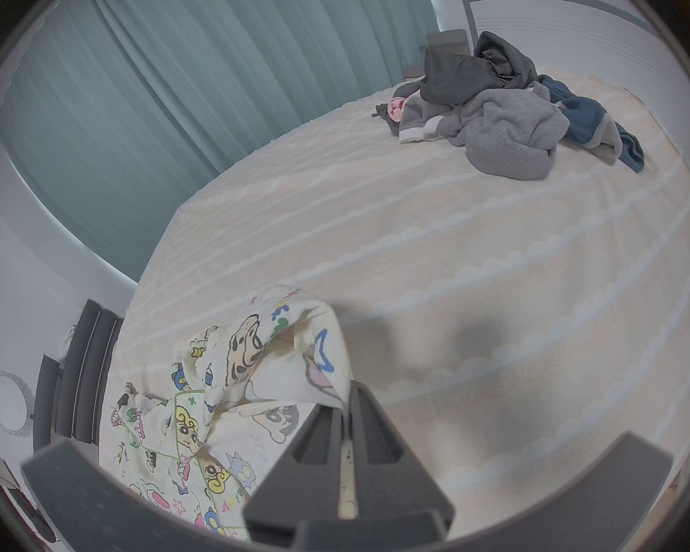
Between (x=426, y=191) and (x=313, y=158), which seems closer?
(x=426, y=191)

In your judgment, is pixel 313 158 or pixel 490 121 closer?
pixel 490 121

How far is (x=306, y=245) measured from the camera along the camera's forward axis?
0.28 m

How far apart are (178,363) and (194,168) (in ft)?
4.71

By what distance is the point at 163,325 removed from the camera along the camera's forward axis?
33.5cm

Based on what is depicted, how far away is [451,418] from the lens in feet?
0.39

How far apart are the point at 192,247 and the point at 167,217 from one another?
1334mm

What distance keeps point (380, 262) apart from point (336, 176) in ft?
0.78

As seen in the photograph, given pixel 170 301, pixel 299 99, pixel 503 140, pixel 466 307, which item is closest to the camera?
pixel 466 307

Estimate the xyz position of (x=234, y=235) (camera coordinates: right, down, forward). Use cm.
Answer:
(-24.0, -8.8, 40.2)

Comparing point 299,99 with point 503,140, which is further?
point 299,99

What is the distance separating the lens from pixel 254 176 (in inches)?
23.28

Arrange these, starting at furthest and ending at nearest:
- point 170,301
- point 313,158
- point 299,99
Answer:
1. point 299,99
2. point 313,158
3. point 170,301

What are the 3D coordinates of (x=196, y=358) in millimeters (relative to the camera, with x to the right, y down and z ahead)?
(-177, 97, 196)

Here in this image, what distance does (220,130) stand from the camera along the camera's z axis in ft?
3.14

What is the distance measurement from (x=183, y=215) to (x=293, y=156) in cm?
66.5

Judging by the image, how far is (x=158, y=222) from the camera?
127.3 cm

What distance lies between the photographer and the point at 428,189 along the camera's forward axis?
0.26m

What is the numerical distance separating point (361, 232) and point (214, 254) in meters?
0.33

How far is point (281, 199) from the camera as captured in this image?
40.3 centimetres

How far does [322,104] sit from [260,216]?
43.01 inches

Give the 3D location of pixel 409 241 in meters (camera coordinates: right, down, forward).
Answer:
(0.073, -0.039, 0.222)

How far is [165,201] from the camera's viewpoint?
1167 millimetres
